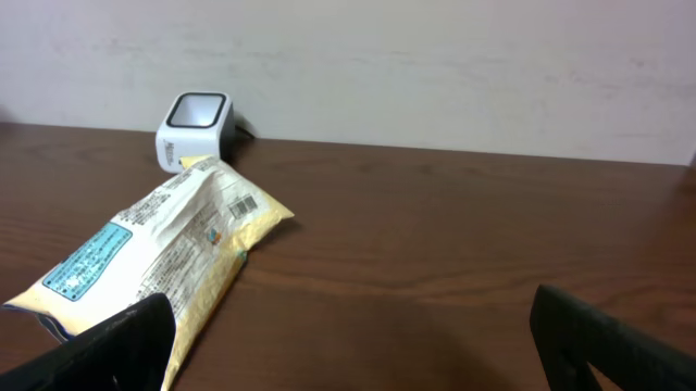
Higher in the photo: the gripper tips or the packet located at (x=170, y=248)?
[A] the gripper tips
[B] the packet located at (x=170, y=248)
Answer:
B
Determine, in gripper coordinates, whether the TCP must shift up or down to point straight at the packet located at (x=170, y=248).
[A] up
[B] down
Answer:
B
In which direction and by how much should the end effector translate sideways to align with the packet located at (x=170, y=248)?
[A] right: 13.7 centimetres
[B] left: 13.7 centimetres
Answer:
B
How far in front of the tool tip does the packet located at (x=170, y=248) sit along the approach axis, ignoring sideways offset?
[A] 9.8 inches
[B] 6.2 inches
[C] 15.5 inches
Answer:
B
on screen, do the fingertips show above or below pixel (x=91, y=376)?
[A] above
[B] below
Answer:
A
